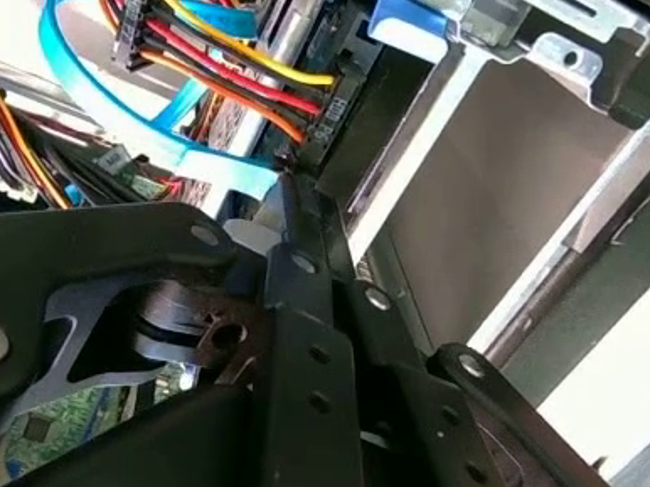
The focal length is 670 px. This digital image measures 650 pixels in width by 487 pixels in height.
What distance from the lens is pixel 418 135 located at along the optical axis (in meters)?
0.166

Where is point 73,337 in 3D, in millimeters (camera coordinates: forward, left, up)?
(92, 36, -14)

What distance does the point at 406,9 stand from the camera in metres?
0.145

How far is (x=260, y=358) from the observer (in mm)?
93

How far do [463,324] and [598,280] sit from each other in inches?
2.80

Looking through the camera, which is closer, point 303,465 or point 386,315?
point 303,465

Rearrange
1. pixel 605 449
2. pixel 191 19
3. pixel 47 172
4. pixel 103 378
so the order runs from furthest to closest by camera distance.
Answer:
1. pixel 605 449
2. pixel 47 172
3. pixel 191 19
4. pixel 103 378

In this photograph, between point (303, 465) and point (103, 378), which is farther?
point (103, 378)

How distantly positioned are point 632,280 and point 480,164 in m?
0.098

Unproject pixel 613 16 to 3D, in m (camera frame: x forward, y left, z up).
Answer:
(0.141, -0.058, 0.046)

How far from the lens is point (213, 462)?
0.076 metres

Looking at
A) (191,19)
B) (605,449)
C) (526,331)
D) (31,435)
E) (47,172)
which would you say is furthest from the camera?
(605,449)

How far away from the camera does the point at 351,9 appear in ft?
0.507

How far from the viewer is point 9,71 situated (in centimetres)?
29.3

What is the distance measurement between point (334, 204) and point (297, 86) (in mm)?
28

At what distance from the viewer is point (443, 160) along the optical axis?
0.291 metres

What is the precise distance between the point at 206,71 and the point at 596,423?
0.407m

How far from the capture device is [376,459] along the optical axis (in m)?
0.091

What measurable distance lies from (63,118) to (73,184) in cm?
6.3

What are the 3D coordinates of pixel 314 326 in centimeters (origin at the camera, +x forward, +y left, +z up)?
(9.9, 0.2, -1.2)

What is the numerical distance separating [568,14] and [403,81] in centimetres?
3.8

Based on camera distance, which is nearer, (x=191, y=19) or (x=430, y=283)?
(x=191, y=19)

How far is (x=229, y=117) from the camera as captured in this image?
203mm
